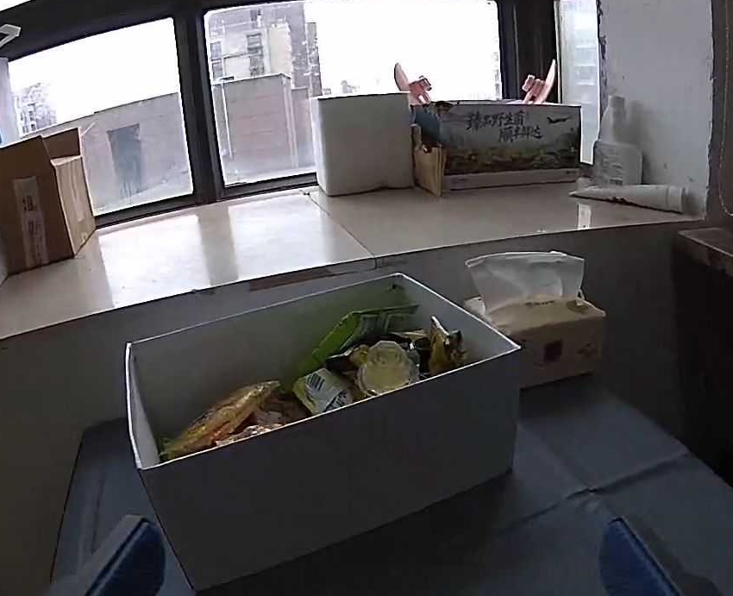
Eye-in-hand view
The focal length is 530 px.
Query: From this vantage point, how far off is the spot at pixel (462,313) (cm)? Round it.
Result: 46 centimeters
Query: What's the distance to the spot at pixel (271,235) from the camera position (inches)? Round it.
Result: 29 inches
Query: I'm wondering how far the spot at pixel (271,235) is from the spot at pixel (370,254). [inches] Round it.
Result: 7 inches
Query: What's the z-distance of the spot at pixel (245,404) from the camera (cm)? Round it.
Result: 44 centimeters
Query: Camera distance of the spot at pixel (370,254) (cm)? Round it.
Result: 61 centimeters
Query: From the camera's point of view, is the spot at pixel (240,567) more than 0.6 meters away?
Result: no
